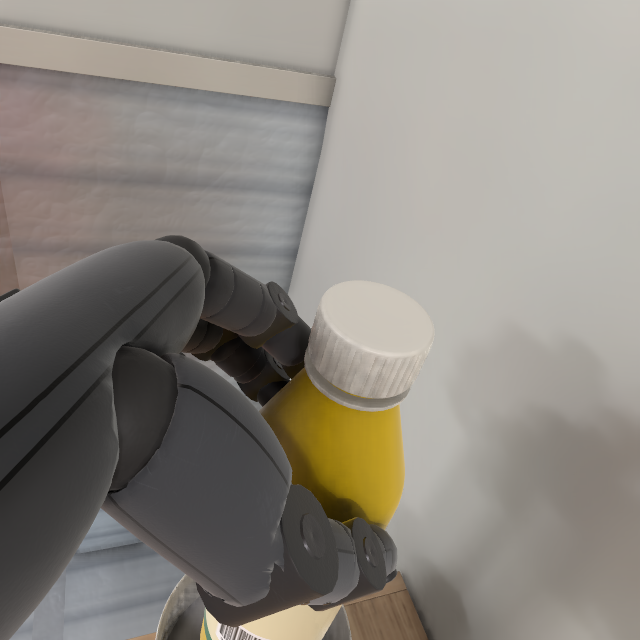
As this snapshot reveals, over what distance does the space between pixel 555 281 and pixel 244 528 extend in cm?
24.6

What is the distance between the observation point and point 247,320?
0.158 metres

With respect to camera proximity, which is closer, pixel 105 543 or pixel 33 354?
pixel 33 354

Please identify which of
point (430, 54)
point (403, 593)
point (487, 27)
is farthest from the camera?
point (403, 593)

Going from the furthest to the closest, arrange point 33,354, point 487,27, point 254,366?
point 487,27
point 254,366
point 33,354

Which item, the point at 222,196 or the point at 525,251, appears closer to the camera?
the point at 525,251

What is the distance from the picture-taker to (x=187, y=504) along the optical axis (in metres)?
0.084

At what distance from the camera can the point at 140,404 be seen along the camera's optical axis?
0.266 ft

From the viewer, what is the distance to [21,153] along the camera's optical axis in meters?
0.495

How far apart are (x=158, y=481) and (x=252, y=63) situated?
20.21 inches

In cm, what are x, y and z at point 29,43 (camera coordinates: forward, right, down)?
(43.8, -24.9, -23.7)

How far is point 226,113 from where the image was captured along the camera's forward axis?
529 millimetres

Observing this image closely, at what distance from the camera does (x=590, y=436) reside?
0.865 feet

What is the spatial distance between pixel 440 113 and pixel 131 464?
0.360 metres

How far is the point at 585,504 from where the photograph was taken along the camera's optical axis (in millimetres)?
268

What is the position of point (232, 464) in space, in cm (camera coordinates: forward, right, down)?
(8.8, -1.5, 2.5)

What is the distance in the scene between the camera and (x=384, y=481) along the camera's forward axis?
153mm

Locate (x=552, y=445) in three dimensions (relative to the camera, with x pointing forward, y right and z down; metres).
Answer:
(0.287, 0.131, 0.071)

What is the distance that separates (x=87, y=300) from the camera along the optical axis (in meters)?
0.087

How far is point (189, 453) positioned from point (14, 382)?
0.095 feet

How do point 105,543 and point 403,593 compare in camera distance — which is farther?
point 105,543

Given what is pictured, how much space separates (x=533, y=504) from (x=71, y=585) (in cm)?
94.1

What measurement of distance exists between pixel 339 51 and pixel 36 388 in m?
0.548
